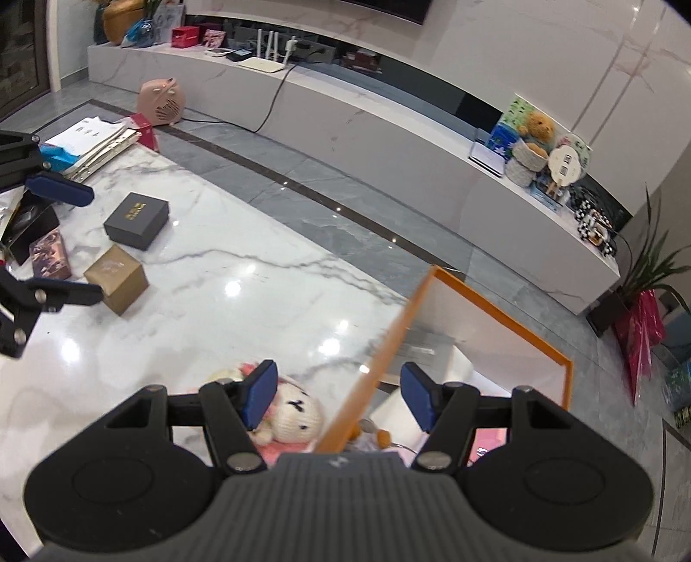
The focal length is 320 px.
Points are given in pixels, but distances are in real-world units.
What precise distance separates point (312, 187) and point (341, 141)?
0.763 ft

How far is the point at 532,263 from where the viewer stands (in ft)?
3.873

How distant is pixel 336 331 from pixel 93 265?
316 millimetres

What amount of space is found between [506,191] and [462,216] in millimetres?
215

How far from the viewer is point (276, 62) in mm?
1178

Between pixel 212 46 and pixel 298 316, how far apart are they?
5.733ft

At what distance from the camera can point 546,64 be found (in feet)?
2.657

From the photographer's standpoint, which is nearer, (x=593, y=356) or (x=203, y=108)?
(x=593, y=356)

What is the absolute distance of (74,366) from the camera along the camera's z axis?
270mm

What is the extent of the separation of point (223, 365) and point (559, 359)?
0.394 meters

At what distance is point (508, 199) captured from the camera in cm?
106.0

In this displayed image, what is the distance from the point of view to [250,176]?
1156 millimetres

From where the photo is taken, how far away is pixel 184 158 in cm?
113.2

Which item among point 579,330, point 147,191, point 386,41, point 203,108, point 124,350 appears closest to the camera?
point 124,350

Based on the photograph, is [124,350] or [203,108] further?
[203,108]

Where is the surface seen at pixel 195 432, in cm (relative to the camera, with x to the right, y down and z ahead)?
(-14.8, 14.2, 28.3)

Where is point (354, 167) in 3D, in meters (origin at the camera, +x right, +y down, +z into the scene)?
(0.055, -0.514, 1.268)

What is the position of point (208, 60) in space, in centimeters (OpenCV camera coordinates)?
(-62.6, -109.4, 113.7)

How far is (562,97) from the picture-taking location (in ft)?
2.849

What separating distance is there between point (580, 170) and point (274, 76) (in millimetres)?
1310

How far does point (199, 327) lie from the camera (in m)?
0.350

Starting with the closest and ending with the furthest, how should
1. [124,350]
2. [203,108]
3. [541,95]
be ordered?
[124,350] → [541,95] → [203,108]
